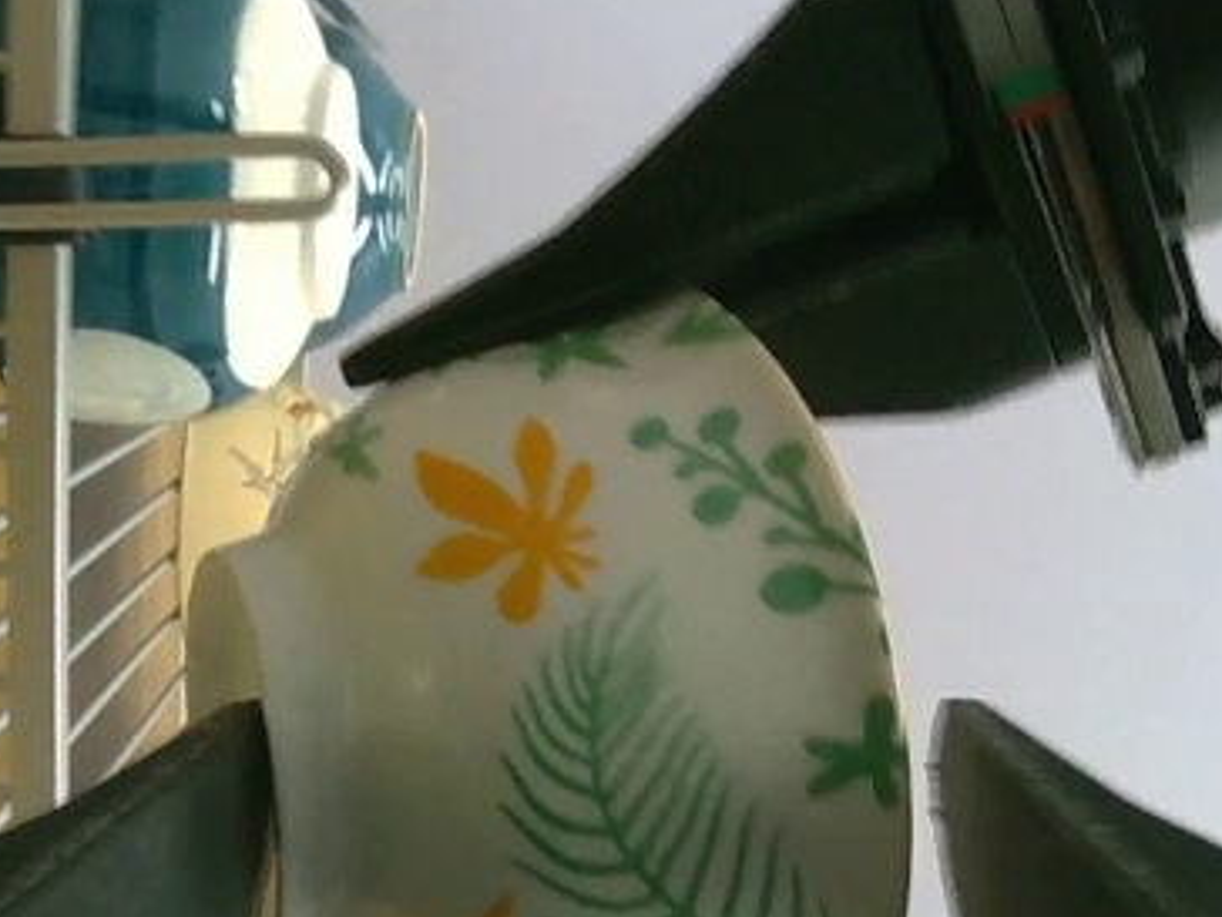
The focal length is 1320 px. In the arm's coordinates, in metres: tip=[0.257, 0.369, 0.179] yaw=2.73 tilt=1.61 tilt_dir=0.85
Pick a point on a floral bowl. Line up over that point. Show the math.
Floral bowl: at (552, 616)
Going straight down, the gripper lands: left of the picture
Gap right in the picture ~ 0.018 m
Gap up in the picture ~ -0.008 m
Picture right, in the arm's axes = (cos(yaw), sin(yaw)) = (cos(2.73), sin(2.73)) = (-0.916, 0.400)
Picture up, in the arm's axes = (-sin(yaw), cos(yaw)) = (-0.400, -0.916)
Move = gap right * picture right + gap up * picture up = 0.018 * (-0.916, 0.400) + (-0.008) * (-0.400, -0.916) = (-0.013, 0.015) m
New position = tip + move = (0.257, 0.369) + (-0.013, 0.015) = (0.244, 0.384) m
Length of the move = sqrt((-0.013)**2 + 0.015**2) = 0.01985 m
Lined up already (within 0.02 m)? 0.01985 < 0.02, so yes
